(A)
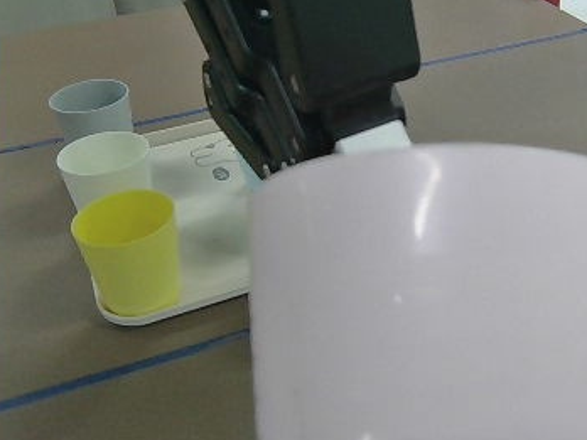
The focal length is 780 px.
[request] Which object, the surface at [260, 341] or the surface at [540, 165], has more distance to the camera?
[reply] Comparing the surface at [260, 341] with the surface at [540, 165], the object at greater depth is the surface at [260, 341].
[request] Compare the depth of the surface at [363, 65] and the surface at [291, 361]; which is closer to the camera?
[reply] Of the surface at [291, 361] and the surface at [363, 65], the one nearer the lens is the surface at [291, 361].
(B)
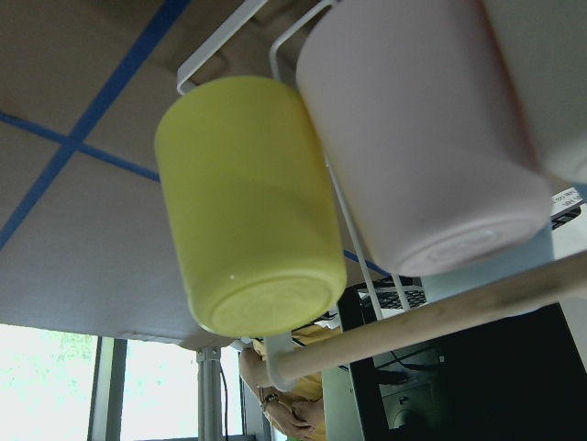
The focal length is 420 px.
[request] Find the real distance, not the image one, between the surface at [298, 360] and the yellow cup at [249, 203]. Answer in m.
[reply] The actual distance between the surface at [298, 360] and the yellow cup at [249, 203] is close to 0.096 meters.
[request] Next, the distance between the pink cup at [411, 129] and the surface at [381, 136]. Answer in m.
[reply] In the real scene, the pink cup at [411, 129] and the surface at [381, 136] are separated by 0.010 meters, point to point.
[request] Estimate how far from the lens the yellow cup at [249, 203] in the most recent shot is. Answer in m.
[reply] The yellow cup at [249, 203] in the most recent shot appears at a camera distance of 0.141 meters.
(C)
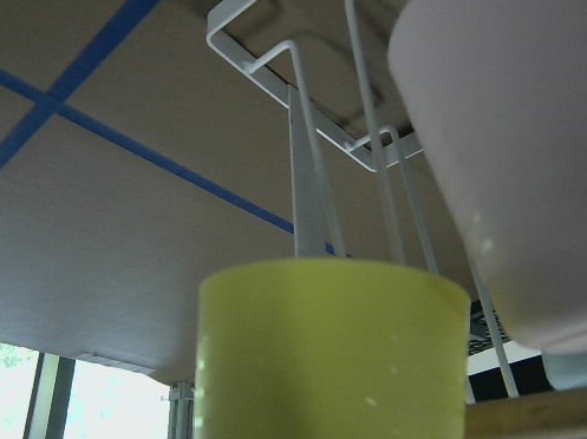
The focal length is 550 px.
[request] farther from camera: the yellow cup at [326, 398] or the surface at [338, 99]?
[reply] Measured from the camera, the farther of the yellow cup at [326, 398] and the surface at [338, 99] is the surface at [338, 99].
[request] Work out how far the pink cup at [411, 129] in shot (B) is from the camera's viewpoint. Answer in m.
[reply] Relative to the camera, the pink cup at [411, 129] in shot (B) sits at a depth of 0.118 meters.
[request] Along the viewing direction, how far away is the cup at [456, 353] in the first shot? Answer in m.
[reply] The depth at the cup at [456, 353] in the first shot is 0.141 meters.
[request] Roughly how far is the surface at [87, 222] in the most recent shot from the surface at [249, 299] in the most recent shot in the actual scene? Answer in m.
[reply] The 3D distance between the surface at [87, 222] in the most recent shot and the surface at [249, 299] in the most recent shot comes to 0.320 meters.
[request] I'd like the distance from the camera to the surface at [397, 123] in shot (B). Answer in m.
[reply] Along the camera's viewing axis, the surface at [397, 123] in shot (B) is 0.121 meters out.
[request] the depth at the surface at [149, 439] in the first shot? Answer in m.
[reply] Measured from the camera, the surface at [149, 439] in the first shot is 0.542 meters away.
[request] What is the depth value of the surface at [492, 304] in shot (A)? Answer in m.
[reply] The distance between the lens and the surface at [492, 304] in shot (A) is 0.140 meters.
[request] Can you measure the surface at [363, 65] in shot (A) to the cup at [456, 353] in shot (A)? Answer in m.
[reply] The distance from the surface at [363, 65] in shot (A) to the cup at [456, 353] in shot (A) is 0.092 meters.
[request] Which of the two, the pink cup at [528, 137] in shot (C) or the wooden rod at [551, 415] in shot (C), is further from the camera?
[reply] Seen from the camera, of the pink cup at [528, 137] in shot (C) and the wooden rod at [551, 415] in shot (C) the further one is the wooden rod.
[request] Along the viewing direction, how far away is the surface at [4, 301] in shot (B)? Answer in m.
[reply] The surface at [4, 301] in shot (B) appears at a camera distance of 0.503 meters.
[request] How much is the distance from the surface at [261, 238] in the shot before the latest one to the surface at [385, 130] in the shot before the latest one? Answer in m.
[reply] Between the surface at [261, 238] in the shot before the latest one and the surface at [385, 130] in the shot before the latest one, the distance is 0.051 meters.
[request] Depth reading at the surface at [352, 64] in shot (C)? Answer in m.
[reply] The distance from the camera to the surface at [352, 64] in shot (C) is 0.262 meters.
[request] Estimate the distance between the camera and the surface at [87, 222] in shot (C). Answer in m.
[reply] Judging by eye, the surface at [87, 222] in shot (C) is 0.379 meters from the camera.
